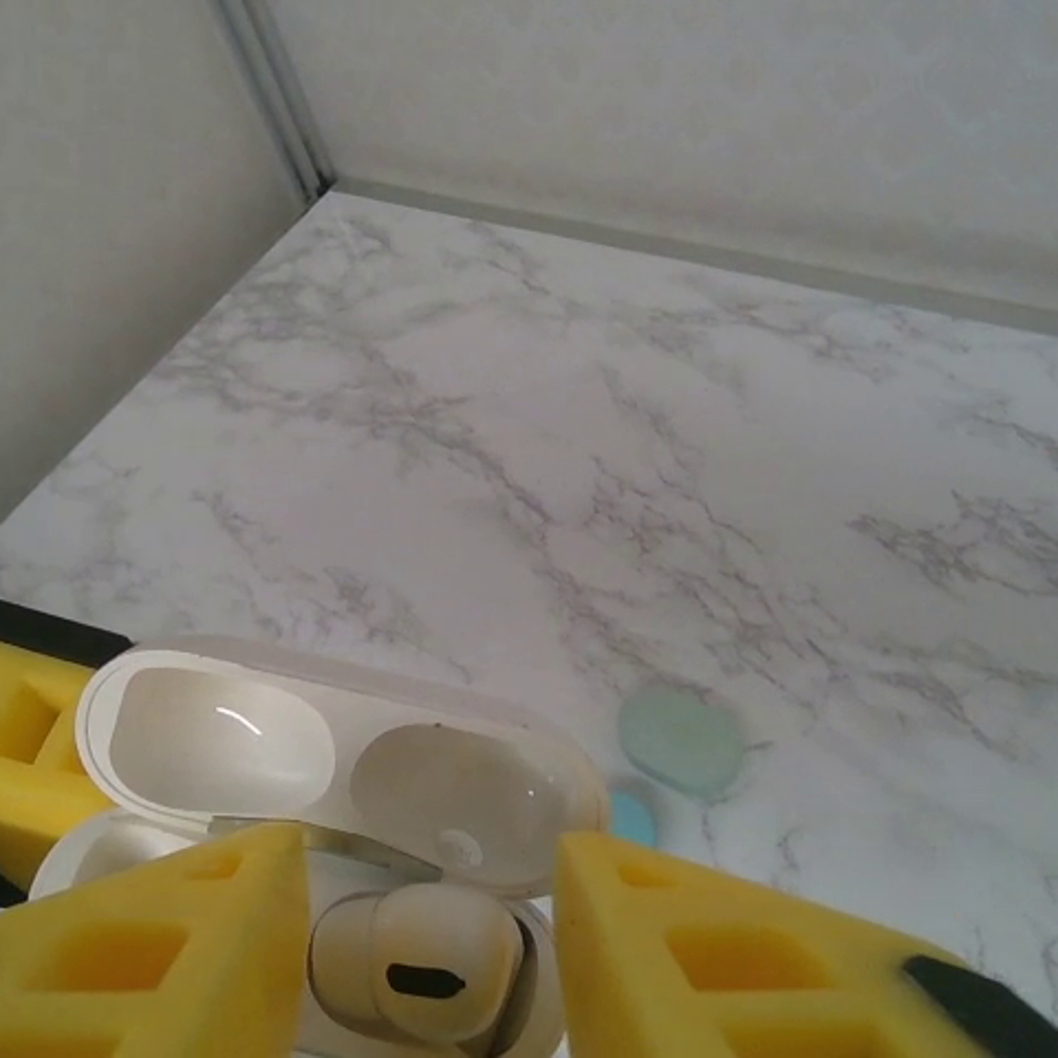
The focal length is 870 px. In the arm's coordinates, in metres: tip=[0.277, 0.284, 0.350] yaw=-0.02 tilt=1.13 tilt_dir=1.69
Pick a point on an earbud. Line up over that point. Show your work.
Earbud: pixel (417, 959)
Where the gripper would land: (430, 867)
Gap right in the picture ≈ -0.001 m
Gap up in the picture ≈ -0.009 m
Picture right, in the arm's axes = (cos(yaw), sin(yaw)) = (cos(-0.02), sin(-0.02)) = (1.000, -0.020)
Picture up, in the arm's axes = (-sin(yaw), cos(yaw)) = (0.020, 1.000)
Move = gap right * picture right + gap up * picture up = -0.001 * (1.000, -0.020) + (-0.009) * (0.020, 1.000) = (-0.001, -0.009) m
New position = tip + move = (0.277, 0.284) + (-0.001, -0.009) = (0.276, 0.275) m
Length of the move = sqrt((-0.001)^2 + (-0.009)^2) = 0.009 m
Lined up already (within 0.02 m)? 0.009 < 0.02, so yes
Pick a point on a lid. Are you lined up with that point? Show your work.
Lid: pixel (197, 728)
Where the gripper would land: (430, 867)
Gap right in the picture ≈ -0.023 m
Gap up in the picture ≈ 0.014 m
Picture right, in the arm's axes = (cos(yaw), sin(yaw)) = (cos(-0.02), sin(-0.02)) = (1.000, -0.020)
Picture up, in the arm's axes = (-sin(yaw), cos(yaw)) = (0.020, 1.000)
Move = gap right * picture right + gap up * picture up = -0.023 * (1.000, -0.020) + 0.014 * (0.020, 1.000) = (-0.023, 0.014) m
New position = tip + move = (0.277, 0.284) + (-0.023, 0.014) = (0.254, 0.298) m
Length of the move = sqrt((-0.023)^2 + 0.014^2) = 0.027 m
Lined up (within 0.02 m)? 0.027 >= 0.02, so no
